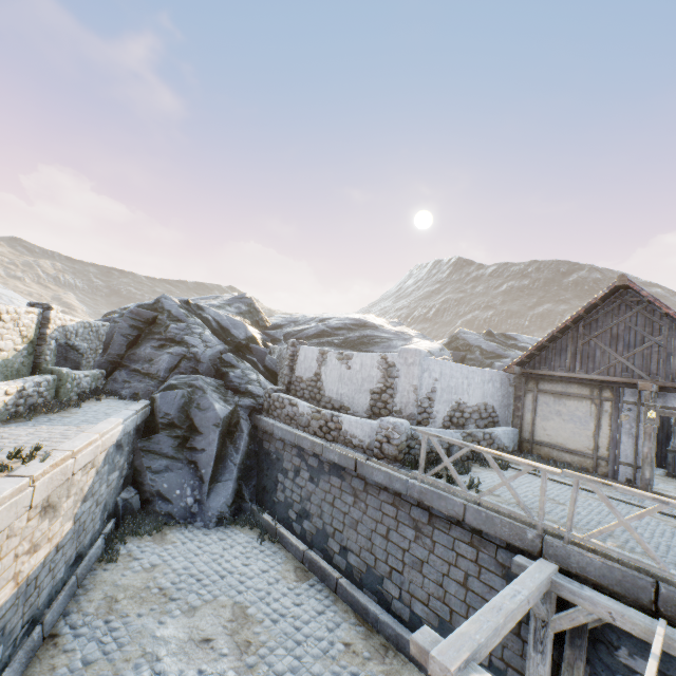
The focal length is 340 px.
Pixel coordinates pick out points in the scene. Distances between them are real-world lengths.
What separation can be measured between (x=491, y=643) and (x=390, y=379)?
6995mm

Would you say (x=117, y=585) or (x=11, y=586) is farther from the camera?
(x=117, y=585)

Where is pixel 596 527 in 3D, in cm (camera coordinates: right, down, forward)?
(500, 367, 654)

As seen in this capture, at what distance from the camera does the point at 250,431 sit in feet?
43.8

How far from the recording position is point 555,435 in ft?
36.6

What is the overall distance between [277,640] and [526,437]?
9.57 metres

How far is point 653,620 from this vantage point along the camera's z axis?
4391mm

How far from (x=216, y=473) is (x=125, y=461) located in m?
2.87

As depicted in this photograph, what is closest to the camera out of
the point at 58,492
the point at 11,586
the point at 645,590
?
the point at 645,590

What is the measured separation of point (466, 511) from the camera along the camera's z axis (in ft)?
22.5

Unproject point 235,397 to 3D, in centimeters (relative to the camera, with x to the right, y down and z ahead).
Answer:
(-418, 242, 1372)

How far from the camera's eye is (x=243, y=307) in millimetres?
23594

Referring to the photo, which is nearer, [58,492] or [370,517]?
[58,492]

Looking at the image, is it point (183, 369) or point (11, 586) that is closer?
point (11, 586)

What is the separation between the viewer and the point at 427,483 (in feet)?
25.5

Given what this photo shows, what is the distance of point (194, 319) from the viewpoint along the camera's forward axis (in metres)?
15.9

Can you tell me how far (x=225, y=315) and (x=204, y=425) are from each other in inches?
260

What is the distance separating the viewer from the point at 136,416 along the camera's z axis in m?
10.9

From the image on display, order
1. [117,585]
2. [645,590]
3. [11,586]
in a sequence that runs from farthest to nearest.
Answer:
[117,585] > [11,586] > [645,590]

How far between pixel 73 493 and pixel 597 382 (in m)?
14.1

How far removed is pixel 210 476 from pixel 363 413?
5.80 m

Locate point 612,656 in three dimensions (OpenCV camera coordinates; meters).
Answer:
(4.09, 4.75, 5.04)

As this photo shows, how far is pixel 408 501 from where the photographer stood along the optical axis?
26.5 ft
